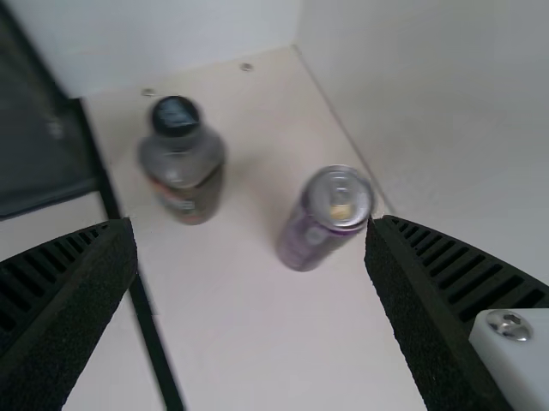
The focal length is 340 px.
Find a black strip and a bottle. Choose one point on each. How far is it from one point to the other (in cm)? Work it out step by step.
Black strip: at (138, 291), depth ~ 34.9 cm
Bottle: at (182, 158), depth ~ 26.2 cm
Difference across the image ~ 14.4 cm
Depth difference = 34.9 - 26.2 = 8.7 cm
Distance = sqrt(difference across the image**2 + depth difference**2) = sqrt(14.4**2 + 8.7**2) = 16.8 cm
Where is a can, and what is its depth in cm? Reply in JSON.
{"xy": [330, 213], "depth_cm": 24.3}
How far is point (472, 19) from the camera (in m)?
0.243
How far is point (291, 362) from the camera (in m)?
0.343
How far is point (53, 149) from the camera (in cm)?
30.6
